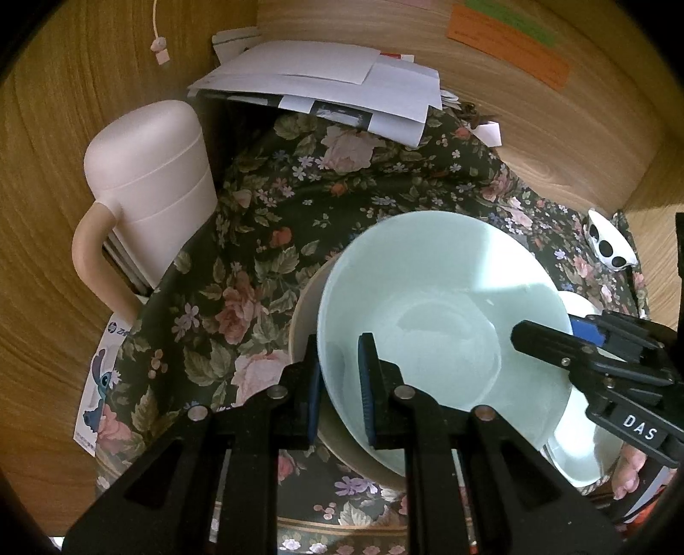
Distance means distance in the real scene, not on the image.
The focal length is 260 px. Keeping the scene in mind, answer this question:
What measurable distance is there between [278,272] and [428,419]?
171 mm

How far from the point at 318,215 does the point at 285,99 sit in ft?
0.385

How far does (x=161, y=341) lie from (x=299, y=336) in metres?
0.087

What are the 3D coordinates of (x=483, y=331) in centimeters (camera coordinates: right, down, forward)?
(8.7, 3.5, 14.2)

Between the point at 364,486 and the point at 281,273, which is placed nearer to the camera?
the point at 364,486

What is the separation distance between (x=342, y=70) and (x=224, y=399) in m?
0.277

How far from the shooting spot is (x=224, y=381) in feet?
0.555

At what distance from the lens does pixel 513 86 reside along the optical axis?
249mm

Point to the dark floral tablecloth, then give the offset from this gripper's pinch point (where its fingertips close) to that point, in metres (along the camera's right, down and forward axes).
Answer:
(256,213), offset (-0.083, -0.095, 0.111)

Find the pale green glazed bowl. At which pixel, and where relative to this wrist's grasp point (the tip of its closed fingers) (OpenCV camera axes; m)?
(444,308), offset (0.062, -0.015, 0.017)

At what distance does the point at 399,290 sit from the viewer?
0.484 feet

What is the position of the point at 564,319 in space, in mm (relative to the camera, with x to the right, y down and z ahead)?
(128, 26, 108)

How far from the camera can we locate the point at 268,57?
0.190 m

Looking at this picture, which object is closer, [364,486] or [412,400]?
[412,400]

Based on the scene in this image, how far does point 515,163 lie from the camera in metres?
0.353

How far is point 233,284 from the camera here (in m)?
0.192

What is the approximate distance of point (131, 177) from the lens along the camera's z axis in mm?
94

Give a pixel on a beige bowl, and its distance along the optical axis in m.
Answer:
[306,308], 0.138 m

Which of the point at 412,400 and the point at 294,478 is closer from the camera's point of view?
the point at 412,400

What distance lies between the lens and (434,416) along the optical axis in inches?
2.52
